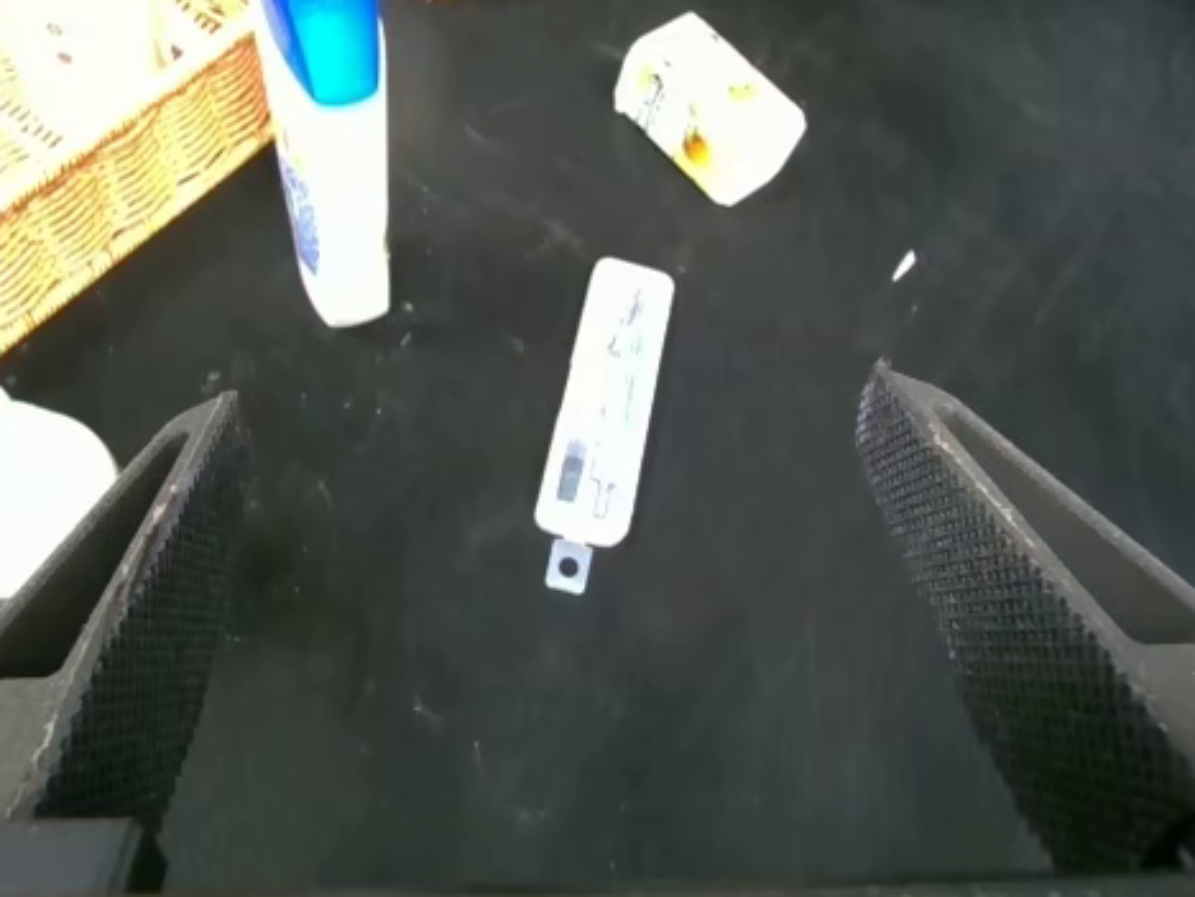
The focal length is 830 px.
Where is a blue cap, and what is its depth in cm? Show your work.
Pixel: (317, 54)
Opposite edges: (277, 43), (379, 43)
Apparent size = 379 - 277 = 102 px
True size ≈ 2.7 cm
Depth = focal length × true size / apparent size = 830 × 2.7 / 102 = 22.0 cm
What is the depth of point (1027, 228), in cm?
40.9
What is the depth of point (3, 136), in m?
0.37
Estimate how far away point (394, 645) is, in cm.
29.6
